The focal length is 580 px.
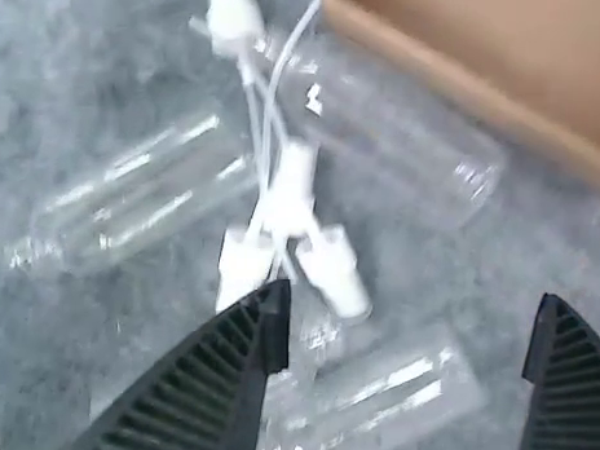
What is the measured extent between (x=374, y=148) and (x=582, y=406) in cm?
19.0

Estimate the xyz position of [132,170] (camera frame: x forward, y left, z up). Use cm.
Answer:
(28.0, 7.8, 2.6)

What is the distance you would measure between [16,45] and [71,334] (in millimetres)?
138

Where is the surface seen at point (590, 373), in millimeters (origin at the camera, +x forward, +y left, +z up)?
(100, -51, -26)

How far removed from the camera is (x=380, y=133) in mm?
270

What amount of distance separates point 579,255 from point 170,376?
0.23 metres

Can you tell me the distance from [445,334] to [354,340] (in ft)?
0.14

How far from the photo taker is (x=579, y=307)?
269 mm

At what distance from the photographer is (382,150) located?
0.886 ft

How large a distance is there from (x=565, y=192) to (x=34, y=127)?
251 mm

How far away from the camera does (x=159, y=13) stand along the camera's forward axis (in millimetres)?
277

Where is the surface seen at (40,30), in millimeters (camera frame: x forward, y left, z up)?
(282, 120, 91)

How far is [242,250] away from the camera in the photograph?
0.27 m

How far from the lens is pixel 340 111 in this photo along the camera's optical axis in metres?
0.27

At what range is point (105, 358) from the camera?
0.940 ft

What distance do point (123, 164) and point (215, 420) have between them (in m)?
0.21

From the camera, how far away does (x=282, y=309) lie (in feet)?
0.39

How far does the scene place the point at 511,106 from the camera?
0.741ft
